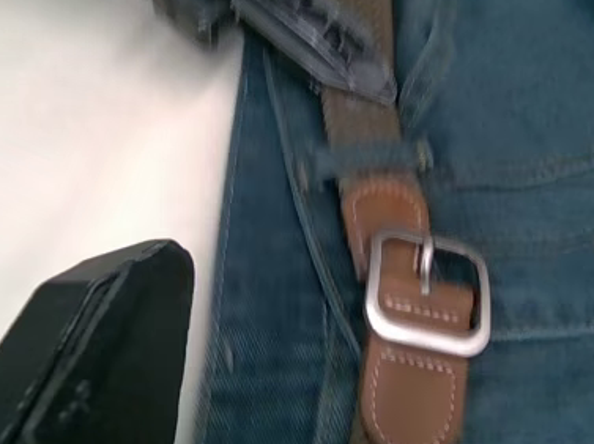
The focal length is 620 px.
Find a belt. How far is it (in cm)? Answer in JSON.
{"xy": [427, 321], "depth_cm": 19.5}
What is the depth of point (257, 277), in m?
0.217
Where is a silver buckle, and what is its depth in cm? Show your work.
Position in the image: (393, 329)
Endpoints: (368, 283), (489, 303)
Apparent span = √((489 − 368)² + (303 − 283)²) = 123 px
Actual span ≈ 4.1 cm
Distance = focal length × actual span ÷ apparent span = 620 × 4.1 ÷ 123 = 20.7 cm
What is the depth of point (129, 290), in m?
0.074
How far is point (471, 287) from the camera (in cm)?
21.3
